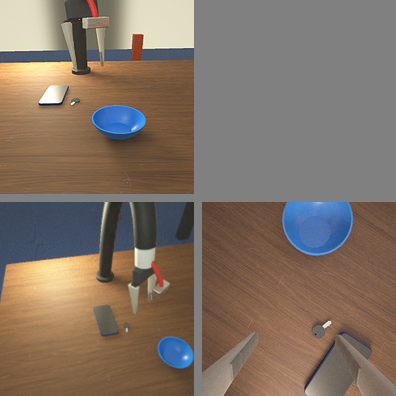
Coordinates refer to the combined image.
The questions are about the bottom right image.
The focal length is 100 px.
How far forward along the gripper's pointing direction does the phone sit relative to the gripper's fingertips (centimetres)?
Answer: 7.5
How far does the arm still need to advance before the fingertips are even with the key (centimetres)?
Answer: 9.3
Tell me how much farther the gripper must advance to line up with the bowl. (in centimetres)
Answer: 12.5
Work out how far left or right the bowl is from the claw. (in centimetres)
Answer: 3.9 right
You're trying to reach the key. Move left or right?
Answer: right
Does the phone lie on the left-hand or right-hand side of the gripper?
Answer: right
In the gripper's frame, where vertically is the phone compared with the gripper's line of pointing (centimetres)?
Answer: 11.6 down
